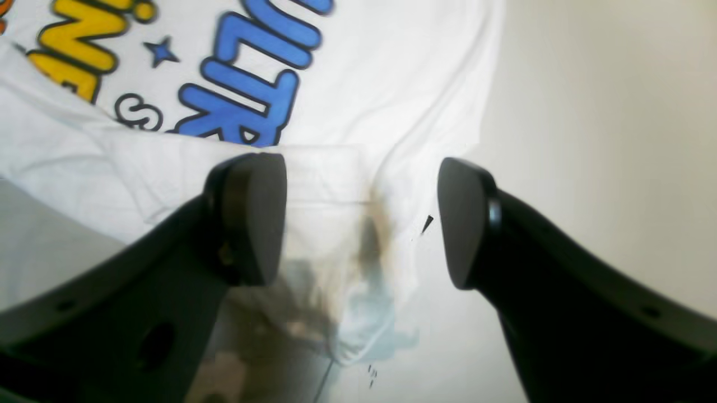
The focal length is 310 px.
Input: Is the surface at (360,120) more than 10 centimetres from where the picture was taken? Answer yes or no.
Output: Yes
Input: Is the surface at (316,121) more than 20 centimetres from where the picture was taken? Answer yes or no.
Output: Yes
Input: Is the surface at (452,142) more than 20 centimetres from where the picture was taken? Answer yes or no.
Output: Yes
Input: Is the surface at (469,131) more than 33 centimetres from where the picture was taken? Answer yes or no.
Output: No
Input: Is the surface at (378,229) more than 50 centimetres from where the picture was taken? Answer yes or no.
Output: No
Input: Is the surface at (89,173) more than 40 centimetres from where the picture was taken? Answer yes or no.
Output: No
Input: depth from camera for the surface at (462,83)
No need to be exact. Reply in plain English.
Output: Looking through the camera, the surface at (462,83) is about 25 centimetres away.
